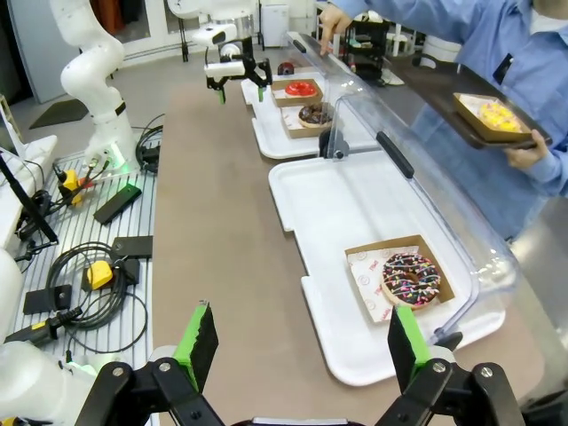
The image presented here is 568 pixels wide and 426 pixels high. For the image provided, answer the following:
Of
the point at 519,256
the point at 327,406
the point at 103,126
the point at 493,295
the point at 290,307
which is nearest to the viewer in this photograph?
the point at 493,295

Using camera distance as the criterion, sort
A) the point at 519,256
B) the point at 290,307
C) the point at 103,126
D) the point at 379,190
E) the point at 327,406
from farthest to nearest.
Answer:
the point at 519,256 > the point at 103,126 > the point at 379,190 > the point at 290,307 > the point at 327,406

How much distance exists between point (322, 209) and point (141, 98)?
111.48 inches

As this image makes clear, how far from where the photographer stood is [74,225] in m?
0.788

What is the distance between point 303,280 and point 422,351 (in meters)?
0.379

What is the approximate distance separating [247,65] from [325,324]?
492mm

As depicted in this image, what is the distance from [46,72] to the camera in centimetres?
291.3

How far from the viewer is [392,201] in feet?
2.024

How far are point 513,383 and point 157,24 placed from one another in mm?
4364

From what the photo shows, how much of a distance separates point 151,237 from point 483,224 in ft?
2.284

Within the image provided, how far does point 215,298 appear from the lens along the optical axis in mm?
484

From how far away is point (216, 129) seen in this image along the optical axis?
82.1 cm

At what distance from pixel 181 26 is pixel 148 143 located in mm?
3249

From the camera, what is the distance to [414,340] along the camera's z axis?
10.6cm

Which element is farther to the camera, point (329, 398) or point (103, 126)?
point (103, 126)

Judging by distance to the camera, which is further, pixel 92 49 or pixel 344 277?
pixel 92 49

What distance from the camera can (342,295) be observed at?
18.84 inches

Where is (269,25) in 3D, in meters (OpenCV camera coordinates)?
(-0.190, -2.423, 3.506)

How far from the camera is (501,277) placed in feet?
1.013

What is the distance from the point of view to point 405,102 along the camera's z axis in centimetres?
278.2

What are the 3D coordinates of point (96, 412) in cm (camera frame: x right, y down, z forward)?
(-5.3, 5.4, 6.8)

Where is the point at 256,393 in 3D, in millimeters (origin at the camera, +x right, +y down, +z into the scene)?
(-37, 230, 384)

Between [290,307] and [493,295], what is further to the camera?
[290,307]
